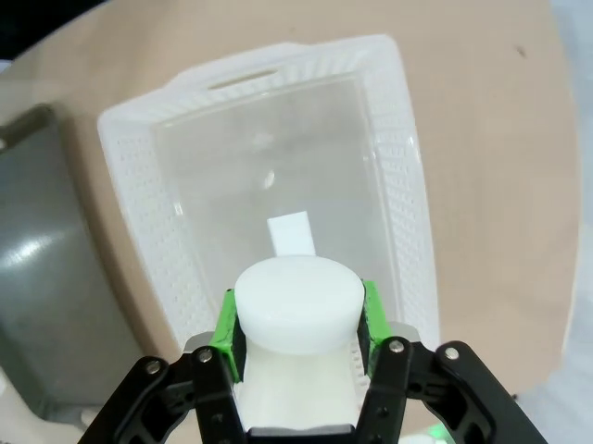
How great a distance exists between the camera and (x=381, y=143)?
28.1cm

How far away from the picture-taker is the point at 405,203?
0.832 ft

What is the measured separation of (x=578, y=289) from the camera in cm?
34.9

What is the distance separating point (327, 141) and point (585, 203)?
0.361m

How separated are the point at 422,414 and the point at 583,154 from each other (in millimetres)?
396

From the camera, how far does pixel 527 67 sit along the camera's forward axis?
26.5 centimetres

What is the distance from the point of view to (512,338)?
35.6cm

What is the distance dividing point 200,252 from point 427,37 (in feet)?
0.967

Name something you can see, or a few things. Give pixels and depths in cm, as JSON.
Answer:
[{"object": "white cap", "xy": [296, 303], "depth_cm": 13.5}]

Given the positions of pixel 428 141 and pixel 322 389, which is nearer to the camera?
pixel 322 389

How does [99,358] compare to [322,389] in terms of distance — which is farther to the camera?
[99,358]

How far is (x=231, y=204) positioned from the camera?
298 millimetres

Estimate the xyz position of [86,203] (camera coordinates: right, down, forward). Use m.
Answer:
(-0.212, -0.026, 0.292)

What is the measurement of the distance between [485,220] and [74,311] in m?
0.465

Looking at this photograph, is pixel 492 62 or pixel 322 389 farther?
pixel 492 62

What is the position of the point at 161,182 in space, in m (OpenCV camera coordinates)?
(-0.118, -0.041, 0.275)

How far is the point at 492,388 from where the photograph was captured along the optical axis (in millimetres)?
86

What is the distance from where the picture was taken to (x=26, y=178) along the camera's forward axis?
0.277 m
